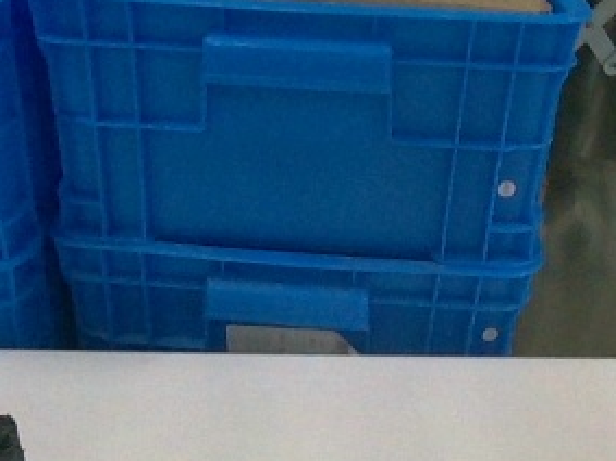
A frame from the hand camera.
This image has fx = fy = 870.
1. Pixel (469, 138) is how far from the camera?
It's about 0.513 m away.
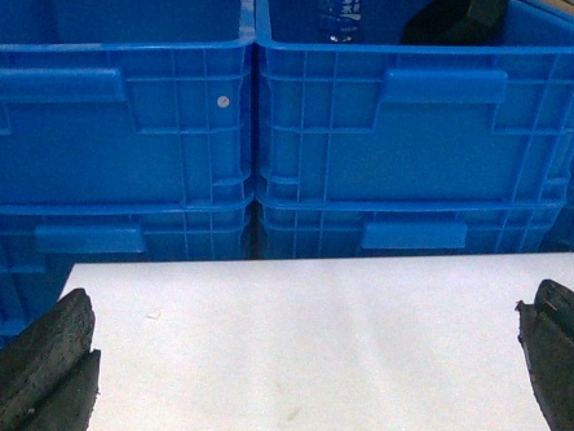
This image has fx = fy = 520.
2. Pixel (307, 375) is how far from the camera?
It's about 0.406 m away.
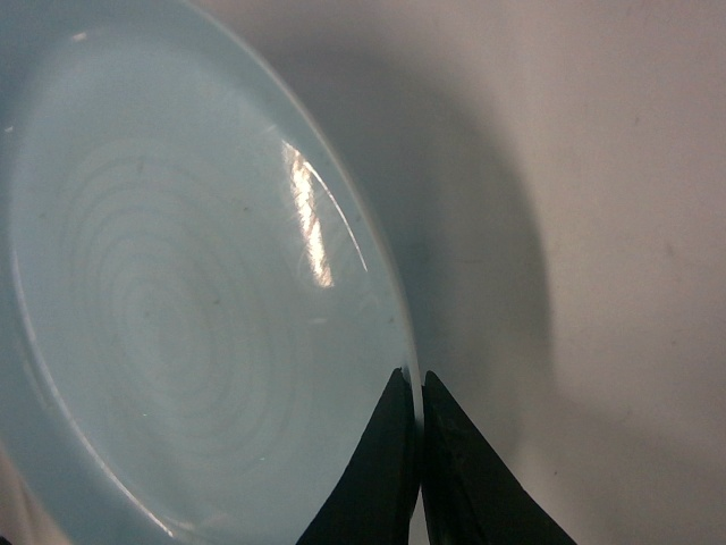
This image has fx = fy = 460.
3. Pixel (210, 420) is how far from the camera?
It's about 0.137 m away.
